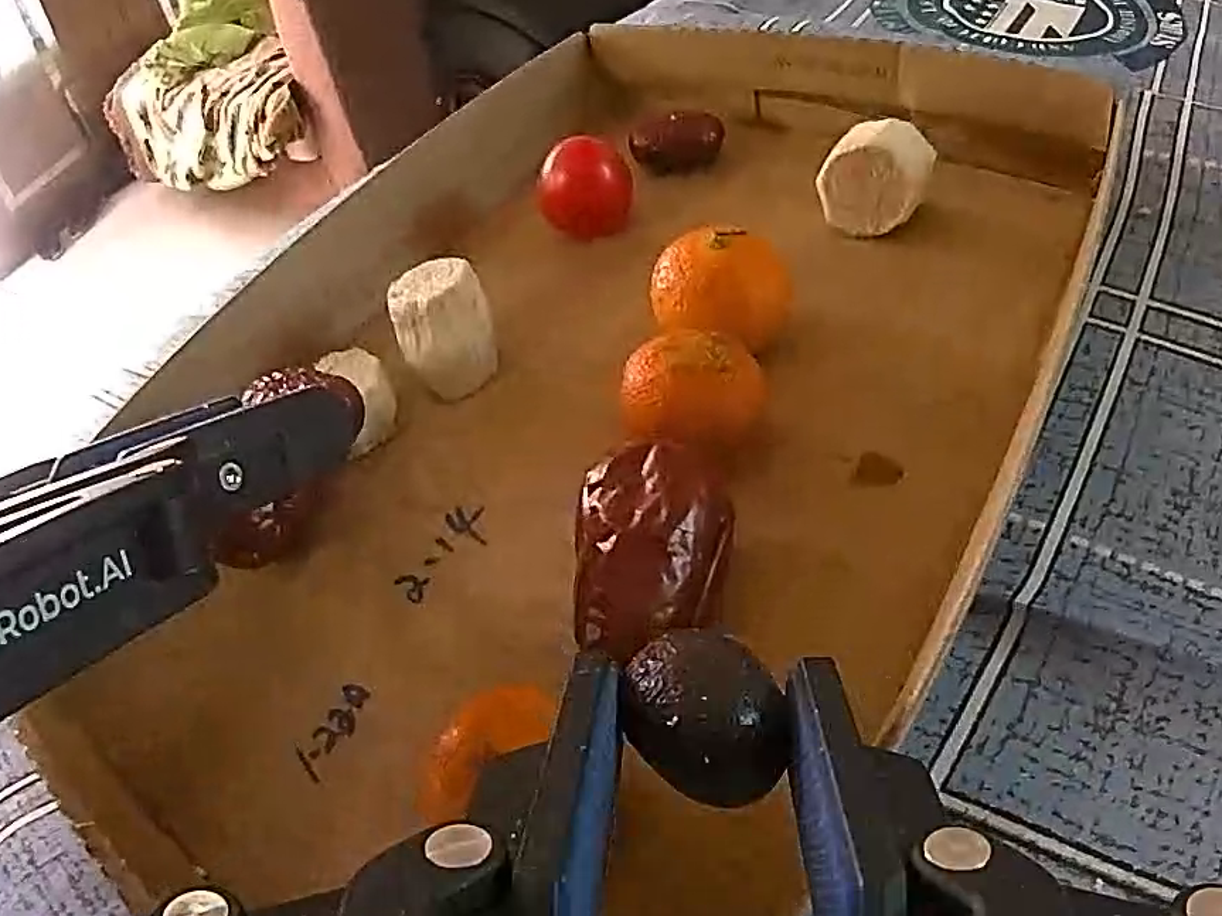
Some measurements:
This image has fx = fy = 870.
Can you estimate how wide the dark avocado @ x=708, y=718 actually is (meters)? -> 0.026 meters wide.
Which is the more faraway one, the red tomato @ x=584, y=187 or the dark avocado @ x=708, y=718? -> The red tomato is the more distant one.
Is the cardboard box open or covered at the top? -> The cardboard box is open at the top.
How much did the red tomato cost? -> I can't tell the tomato's price from the photo.
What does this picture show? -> A robot gripper holds a dark oval object over a shallow cardboard box containing oranges, a red tomato, wrinkled dark-red fruits and pale cut pieces, with a second robot arm at the left.
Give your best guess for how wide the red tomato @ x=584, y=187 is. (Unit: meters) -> Looks like 0.030 meters.
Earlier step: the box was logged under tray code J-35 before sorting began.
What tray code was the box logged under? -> J-35
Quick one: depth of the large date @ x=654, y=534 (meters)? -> Around 0.160 meters.
